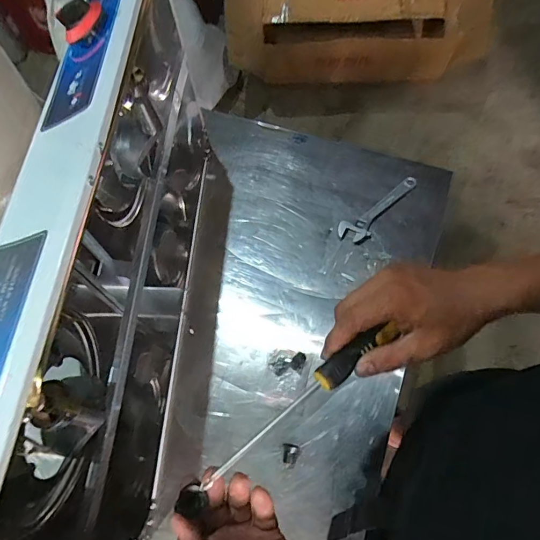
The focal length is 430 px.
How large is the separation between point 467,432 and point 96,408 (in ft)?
1.272

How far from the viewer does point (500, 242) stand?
166.0 centimetres

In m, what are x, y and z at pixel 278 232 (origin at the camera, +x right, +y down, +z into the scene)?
(0.016, -0.071, 0.805)

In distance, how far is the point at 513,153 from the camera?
5.649 feet

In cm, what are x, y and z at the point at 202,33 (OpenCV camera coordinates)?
(-26.2, -92.0, 165.9)

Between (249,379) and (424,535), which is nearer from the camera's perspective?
(424,535)

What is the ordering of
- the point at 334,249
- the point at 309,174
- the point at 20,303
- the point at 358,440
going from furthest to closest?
the point at 309,174, the point at 334,249, the point at 358,440, the point at 20,303

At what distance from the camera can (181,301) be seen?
0.778 m

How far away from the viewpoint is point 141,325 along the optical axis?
0.855m

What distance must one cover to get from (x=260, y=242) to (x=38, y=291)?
477mm

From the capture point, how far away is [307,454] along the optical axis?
2.089 ft

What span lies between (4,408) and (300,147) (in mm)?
728

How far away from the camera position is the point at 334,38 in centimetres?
166.5

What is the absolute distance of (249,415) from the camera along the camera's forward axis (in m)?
0.667

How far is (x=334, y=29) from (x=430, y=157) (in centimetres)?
66.1

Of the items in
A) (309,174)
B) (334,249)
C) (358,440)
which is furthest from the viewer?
(309,174)

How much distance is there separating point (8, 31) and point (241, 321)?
212.2 cm

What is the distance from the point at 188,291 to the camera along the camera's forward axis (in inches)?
29.63

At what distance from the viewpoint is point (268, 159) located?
2.894 ft

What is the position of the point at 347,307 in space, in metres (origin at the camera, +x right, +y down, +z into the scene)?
(0.066, 0.033, 0.367)

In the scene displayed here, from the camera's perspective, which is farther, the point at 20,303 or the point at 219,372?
the point at 219,372

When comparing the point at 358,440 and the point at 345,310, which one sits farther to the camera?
the point at 358,440
